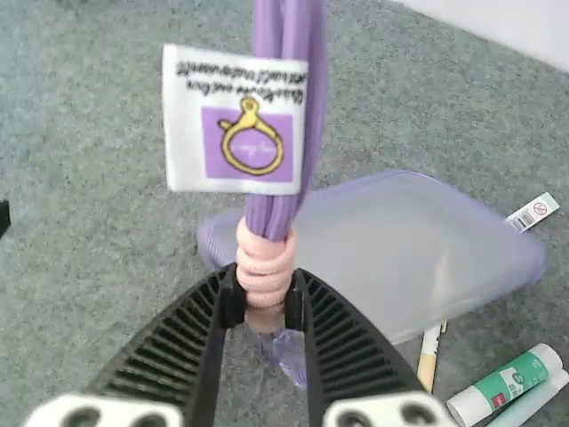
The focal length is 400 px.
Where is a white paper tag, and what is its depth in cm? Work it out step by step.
Position in the image: (236, 120)
Opposite edges: (164, 117), (303, 122)
Size in pixels = √((303 - 164)² + (122 - 117)²) = 139 px
True size ≈ 2.9 cm
Distance from the camera = focal length × true size / size in pixels = 400 × 2.9 / 139 = 8.3 cm
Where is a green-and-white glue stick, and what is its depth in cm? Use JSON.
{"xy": [507, 385], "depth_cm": 26.9}
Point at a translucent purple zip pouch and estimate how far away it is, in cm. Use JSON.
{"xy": [400, 250], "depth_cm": 30.3}
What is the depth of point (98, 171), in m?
0.360
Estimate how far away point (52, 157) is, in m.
0.367
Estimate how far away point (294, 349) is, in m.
0.296
